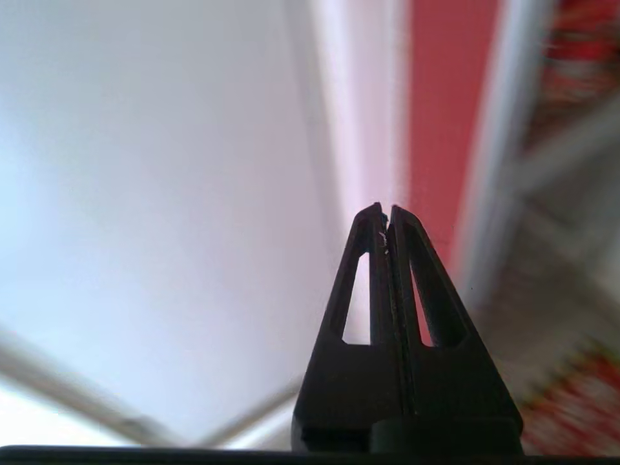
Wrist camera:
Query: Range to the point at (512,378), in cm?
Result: Approx. 125.9 cm.
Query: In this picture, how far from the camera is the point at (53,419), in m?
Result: Approx. 0.706 m.
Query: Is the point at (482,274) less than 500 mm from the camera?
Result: No.
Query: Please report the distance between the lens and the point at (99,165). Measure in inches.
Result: Approx. 19.5 in.
